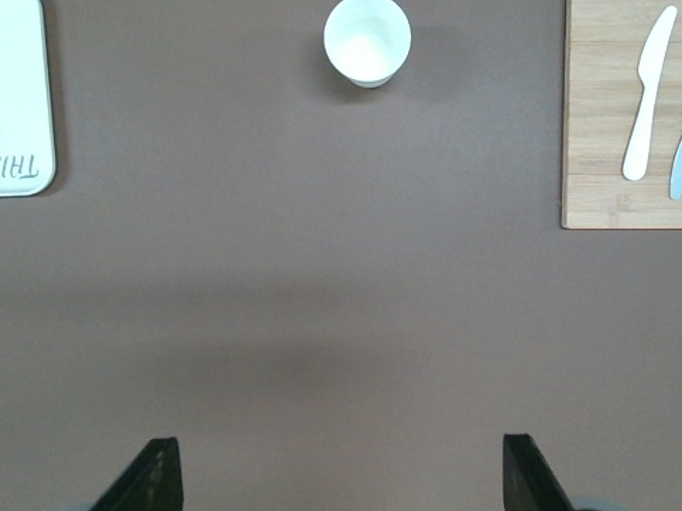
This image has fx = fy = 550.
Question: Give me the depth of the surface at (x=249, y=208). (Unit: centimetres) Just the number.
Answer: 58.0

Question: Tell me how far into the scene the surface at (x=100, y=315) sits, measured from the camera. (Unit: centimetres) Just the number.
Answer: 60.5

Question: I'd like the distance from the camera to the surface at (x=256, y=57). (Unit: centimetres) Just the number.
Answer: 56.3

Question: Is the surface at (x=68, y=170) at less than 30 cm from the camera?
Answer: No.

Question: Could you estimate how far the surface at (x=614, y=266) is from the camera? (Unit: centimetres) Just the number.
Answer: 55.4

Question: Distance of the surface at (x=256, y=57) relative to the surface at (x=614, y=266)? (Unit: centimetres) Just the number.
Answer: 43.1

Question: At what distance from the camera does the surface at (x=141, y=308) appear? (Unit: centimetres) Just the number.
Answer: 60.1

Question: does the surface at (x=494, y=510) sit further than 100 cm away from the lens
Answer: No.

